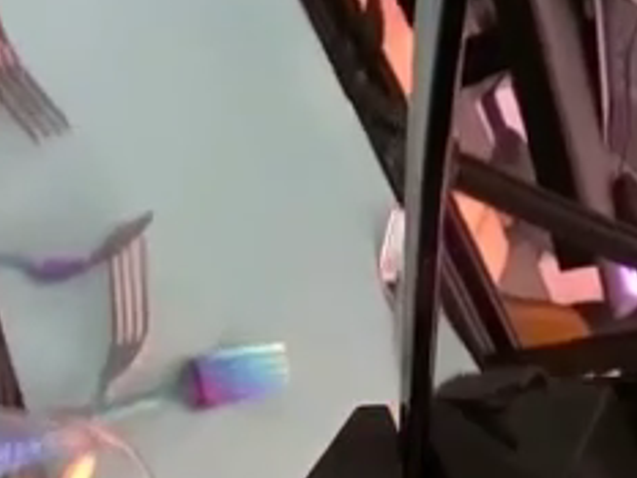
Which of the spot at [282, 64] or the spot at [118, 129] is the shorter distance from the camera? Use a full sentence. Comparing how far the spot at [282, 64] and the spot at [118, 129] are from the camera, the nearer is the spot at [118, 129].
Which of the spot at [315, 83] or the spot at [485, 53] is the shorter distance from the camera? Use a full sentence. Comparing how far the spot at [315, 83] and the spot at [485, 53] are from the camera, the nearer is the spot at [315, 83].
Which of the spot at [58, 64] or the spot at [263, 323] is the shorter distance from the camera? Use a full sentence. Comparing how far the spot at [58, 64] and the spot at [263, 323] are from the camera, the nearer is the spot at [58, 64].
